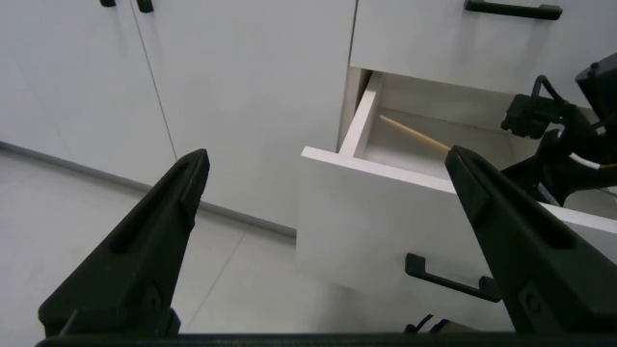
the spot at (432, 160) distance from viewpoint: 606 millimetres.
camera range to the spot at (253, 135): 624 millimetres.
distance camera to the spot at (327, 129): 567 millimetres.
